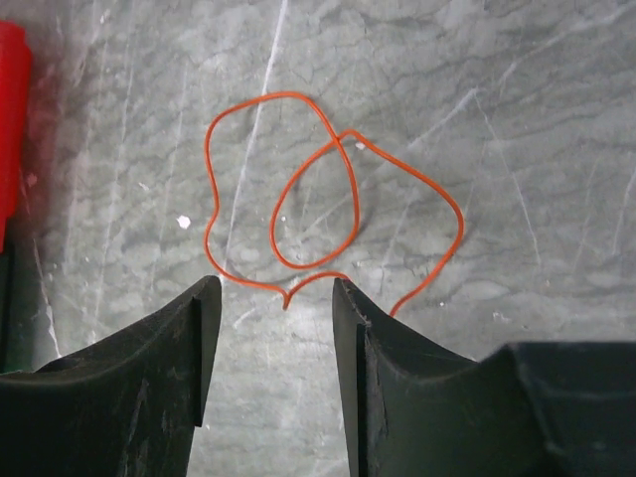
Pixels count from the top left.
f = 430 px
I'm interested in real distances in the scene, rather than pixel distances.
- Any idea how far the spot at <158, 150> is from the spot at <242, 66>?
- 6.2 centimeters
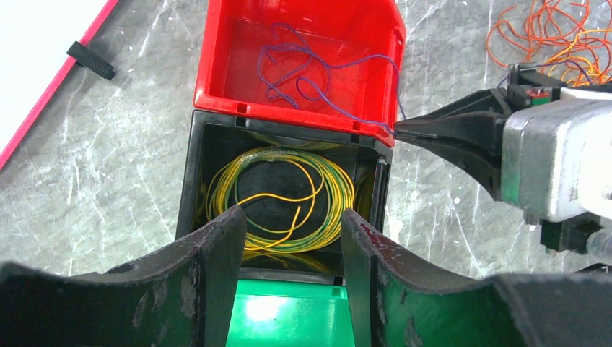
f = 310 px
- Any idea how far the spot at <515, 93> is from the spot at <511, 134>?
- 6.6 centimeters
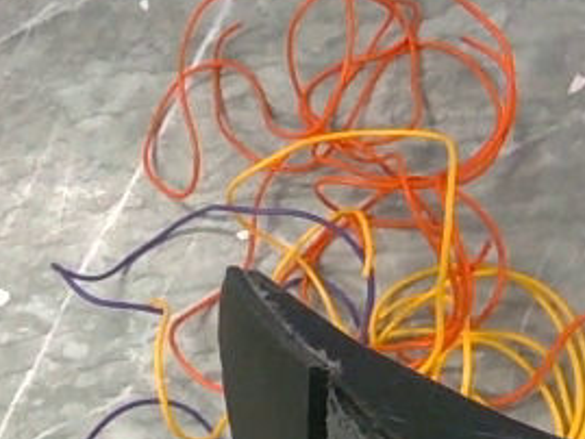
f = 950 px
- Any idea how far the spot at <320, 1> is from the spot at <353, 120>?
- 5.2 centimeters
